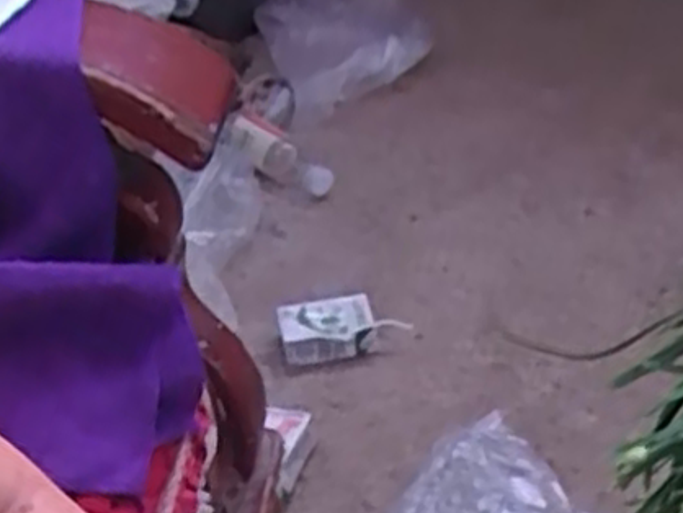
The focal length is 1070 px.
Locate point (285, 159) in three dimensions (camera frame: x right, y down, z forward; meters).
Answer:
(-0.078, -0.133, 1.490)

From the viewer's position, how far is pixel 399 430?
1157 millimetres

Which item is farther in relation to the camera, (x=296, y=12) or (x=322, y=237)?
(x=296, y=12)

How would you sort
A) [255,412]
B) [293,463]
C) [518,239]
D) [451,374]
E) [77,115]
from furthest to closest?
[518,239]
[451,374]
[293,463]
[255,412]
[77,115]

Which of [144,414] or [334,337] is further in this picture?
[334,337]

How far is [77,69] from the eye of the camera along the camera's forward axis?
651 millimetres

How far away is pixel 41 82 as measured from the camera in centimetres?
65.0

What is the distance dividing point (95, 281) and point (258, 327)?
62.5 centimetres

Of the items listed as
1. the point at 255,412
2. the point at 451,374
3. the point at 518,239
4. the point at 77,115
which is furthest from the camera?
the point at 518,239

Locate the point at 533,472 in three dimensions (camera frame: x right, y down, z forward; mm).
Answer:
(193, 217, 1070)

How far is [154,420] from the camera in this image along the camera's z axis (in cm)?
69.1

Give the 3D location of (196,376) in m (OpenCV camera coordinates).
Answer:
(-0.098, 0.081, 0.722)

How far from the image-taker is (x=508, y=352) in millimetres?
1237

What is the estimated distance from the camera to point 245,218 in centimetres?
137.6

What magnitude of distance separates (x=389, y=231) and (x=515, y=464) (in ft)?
1.399

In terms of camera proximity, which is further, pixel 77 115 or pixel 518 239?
pixel 518 239

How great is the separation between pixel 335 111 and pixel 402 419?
612 millimetres

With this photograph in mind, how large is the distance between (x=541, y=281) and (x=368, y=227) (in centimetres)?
23.9

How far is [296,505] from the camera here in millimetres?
1081

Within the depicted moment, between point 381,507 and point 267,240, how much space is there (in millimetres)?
457

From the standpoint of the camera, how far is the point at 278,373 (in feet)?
4.123

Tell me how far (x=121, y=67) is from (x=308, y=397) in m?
0.616

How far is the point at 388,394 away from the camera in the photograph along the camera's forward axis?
1.213m
